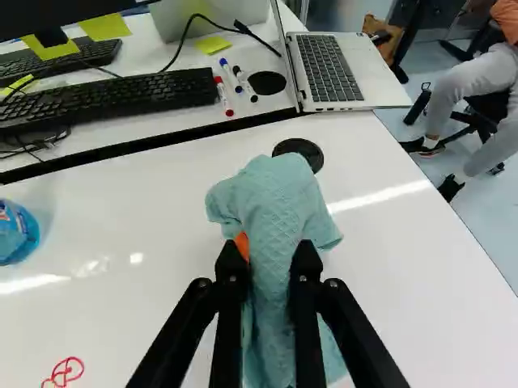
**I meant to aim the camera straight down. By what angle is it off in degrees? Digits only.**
30

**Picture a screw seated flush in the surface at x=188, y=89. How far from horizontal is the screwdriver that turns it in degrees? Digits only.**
86

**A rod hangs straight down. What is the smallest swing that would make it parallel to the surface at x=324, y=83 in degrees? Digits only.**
89

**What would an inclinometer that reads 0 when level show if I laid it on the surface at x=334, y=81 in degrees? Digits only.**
1

